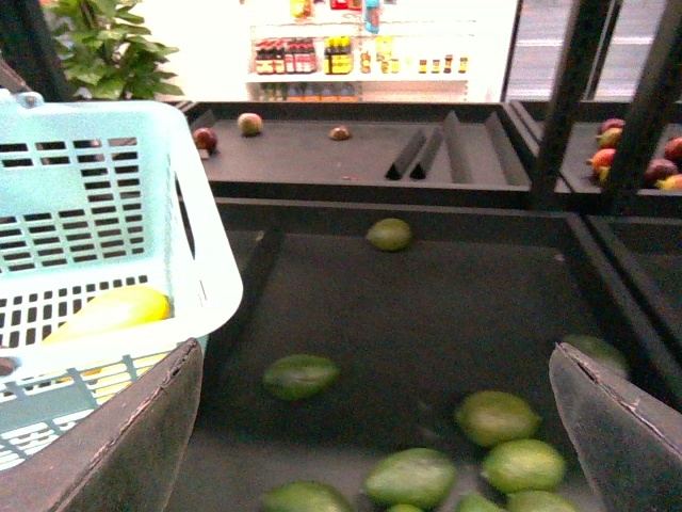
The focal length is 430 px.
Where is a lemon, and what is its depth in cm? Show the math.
Position in the image: (389, 235)
Opposite edges: (377, 221), (403, 248)
Apparent size = √((403 - 377)² + (248 - 221)²) = 37 px
True size ≈ 7.7 cm
Depth = focal length · true size / apparent size = 430 · 7.7 / 37 = 89.5 cm
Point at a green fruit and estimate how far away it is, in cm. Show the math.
Position in the image: (418, 477)
Opposite edges: (370, 473), (453, 481)
Apparent size = √((453 - 370)² + (481 - 473)²) = 83 px
True size ≈ 8.7 cm
Depth = focal length · true size / apparent size = 430 · 8.7 / 83 = 45.1 cm
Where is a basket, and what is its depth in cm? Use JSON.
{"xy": [93, 173], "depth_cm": 41.0}
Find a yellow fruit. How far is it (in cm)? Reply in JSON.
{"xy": [126, 306], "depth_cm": 36.3}
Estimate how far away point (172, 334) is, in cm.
22.8
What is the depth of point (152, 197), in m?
0.44
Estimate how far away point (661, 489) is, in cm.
7.0
